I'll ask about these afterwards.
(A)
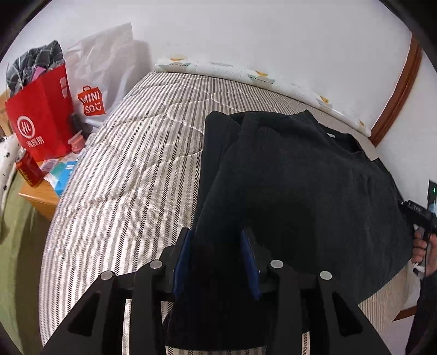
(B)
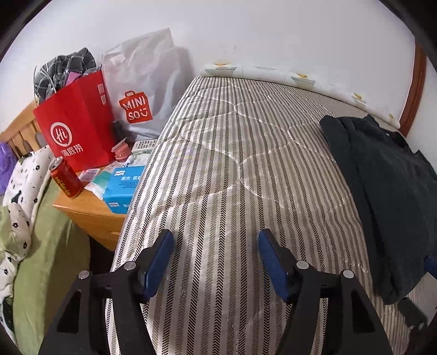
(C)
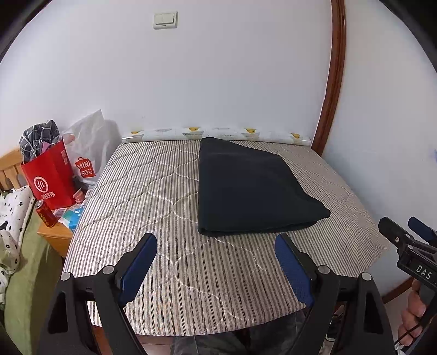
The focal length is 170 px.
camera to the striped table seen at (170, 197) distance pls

40.2 centimeters

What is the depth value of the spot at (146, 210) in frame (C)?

36.1 centimeters

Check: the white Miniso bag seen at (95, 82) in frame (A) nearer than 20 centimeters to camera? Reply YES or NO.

NO

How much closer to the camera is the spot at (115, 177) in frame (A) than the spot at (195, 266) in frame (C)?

10.8 centimeters

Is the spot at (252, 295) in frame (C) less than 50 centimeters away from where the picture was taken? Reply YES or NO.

YES

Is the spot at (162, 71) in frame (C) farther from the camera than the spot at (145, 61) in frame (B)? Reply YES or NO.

YES

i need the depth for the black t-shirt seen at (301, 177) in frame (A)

19.5 centimeters

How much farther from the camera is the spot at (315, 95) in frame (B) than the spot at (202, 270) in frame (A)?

25.1 centimeters

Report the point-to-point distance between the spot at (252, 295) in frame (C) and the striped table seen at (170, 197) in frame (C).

28.9 centimeters

